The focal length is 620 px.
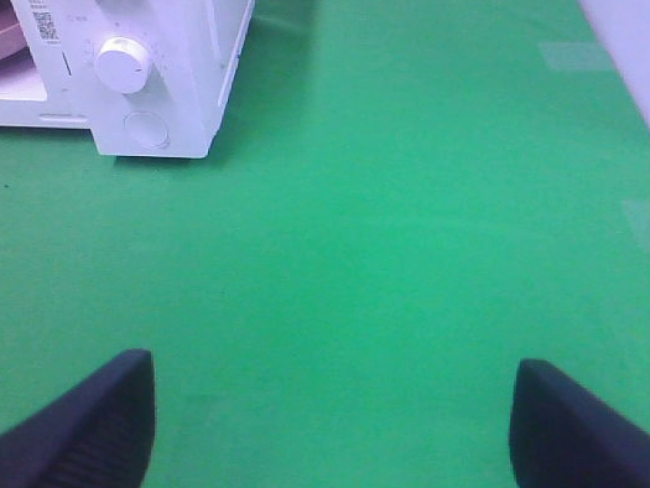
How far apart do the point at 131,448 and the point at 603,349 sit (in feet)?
1.230

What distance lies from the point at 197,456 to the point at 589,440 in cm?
31.3

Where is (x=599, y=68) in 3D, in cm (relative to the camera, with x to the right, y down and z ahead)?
(28.1, -17.9, 62.9)

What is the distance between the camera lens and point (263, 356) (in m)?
0.410

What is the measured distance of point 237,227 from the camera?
0.487 m

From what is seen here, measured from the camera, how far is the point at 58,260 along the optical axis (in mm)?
467

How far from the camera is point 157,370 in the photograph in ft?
1.328

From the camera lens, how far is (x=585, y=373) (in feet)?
1.307

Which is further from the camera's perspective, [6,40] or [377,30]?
[377,30]

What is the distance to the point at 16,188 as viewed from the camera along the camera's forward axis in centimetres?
51.9

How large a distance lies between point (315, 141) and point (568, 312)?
25.9 cm

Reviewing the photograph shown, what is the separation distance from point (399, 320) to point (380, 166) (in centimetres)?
16.0

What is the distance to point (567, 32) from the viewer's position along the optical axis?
0.676 meters

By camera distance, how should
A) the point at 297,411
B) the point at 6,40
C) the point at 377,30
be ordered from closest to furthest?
the point at 297,411, the point at 6,40, the point at 377,30

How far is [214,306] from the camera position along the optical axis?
0.437 meters

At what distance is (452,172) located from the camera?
52.8cm

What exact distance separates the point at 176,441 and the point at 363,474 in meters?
0.112

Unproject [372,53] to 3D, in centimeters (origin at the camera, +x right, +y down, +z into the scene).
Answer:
(5.0, -20.0, 65.0)

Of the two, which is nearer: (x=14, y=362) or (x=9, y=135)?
(x=14, y=362)

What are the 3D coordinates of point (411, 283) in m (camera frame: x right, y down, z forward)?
(0.063, 0.028, 0.449)

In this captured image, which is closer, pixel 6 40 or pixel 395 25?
pixel 6 40

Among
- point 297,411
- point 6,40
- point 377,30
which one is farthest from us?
point 377,30

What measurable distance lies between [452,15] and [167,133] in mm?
378
